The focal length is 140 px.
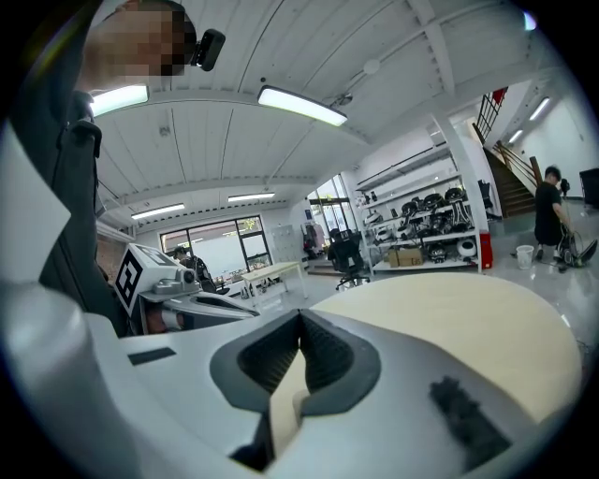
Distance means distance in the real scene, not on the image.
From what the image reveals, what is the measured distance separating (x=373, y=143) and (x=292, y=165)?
191.8 cm

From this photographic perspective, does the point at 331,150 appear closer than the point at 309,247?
Yes

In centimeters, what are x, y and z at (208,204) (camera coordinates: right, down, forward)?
(-278.2, -107.5, 364.3)

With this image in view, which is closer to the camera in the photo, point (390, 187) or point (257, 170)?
point (257, 170)

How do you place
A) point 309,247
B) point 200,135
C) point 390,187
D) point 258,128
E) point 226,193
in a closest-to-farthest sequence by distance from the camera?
point 200,135 → point 258,128 → point 226,193 → point 309,247 → point 390,187

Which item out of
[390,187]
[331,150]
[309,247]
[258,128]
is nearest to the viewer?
[258,128]

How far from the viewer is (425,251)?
204.1 centimetres

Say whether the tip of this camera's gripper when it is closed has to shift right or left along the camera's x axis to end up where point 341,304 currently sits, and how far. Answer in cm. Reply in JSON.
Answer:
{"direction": "right", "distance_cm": 20.7}

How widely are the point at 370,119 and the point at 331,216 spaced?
3749 mm

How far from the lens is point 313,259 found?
5318 mm

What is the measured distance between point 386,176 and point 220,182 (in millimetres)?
3333

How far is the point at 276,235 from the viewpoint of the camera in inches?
191.67

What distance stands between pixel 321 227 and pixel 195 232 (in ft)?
14.768

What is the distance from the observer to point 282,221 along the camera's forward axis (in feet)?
16.977

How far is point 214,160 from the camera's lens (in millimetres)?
2076

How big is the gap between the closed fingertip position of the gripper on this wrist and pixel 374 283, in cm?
84.2

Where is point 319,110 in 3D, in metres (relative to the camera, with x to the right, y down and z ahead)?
(0.205, -1.559, 1.328)

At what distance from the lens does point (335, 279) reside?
3487mm

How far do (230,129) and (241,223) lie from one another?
3481 millimetres

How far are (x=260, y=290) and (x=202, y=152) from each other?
3746 millimetres

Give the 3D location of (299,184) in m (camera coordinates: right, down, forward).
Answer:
(-0.099, -1.602, 3.862)

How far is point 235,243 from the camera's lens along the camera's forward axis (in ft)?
15.184

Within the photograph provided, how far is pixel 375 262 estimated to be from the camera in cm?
312.8

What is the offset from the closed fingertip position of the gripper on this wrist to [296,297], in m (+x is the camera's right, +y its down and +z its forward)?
(-0.130, 1.201, 2.848)

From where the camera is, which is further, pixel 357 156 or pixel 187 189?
pixel 357 156

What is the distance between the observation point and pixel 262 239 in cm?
500.8

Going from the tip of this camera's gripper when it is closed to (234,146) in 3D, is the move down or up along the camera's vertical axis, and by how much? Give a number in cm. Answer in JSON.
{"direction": "up", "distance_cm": 161.8}
